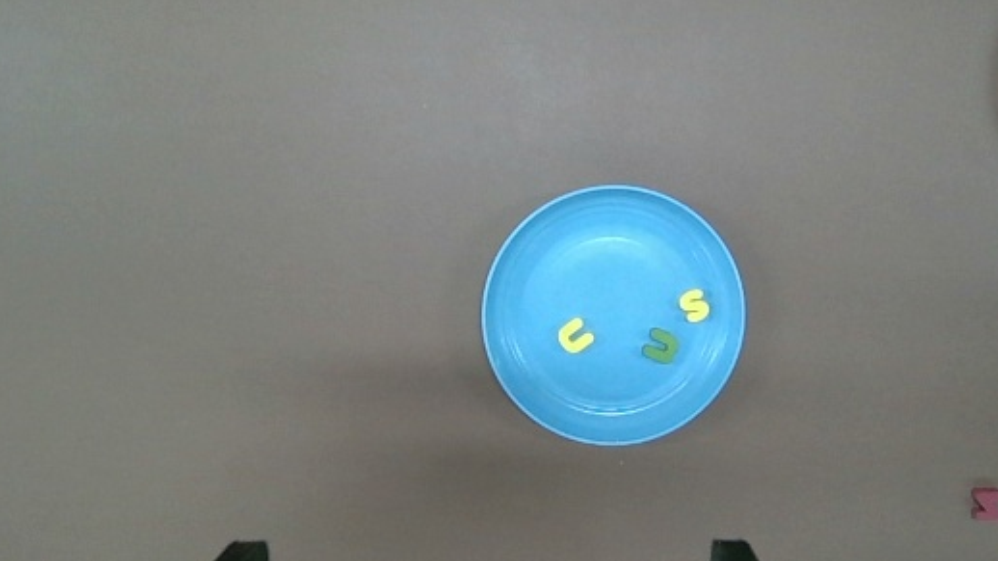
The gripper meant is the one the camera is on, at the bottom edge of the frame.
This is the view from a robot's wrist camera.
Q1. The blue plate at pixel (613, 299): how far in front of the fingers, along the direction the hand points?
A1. 41.6cm.

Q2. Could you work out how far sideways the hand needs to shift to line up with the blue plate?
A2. 6.7cm right.

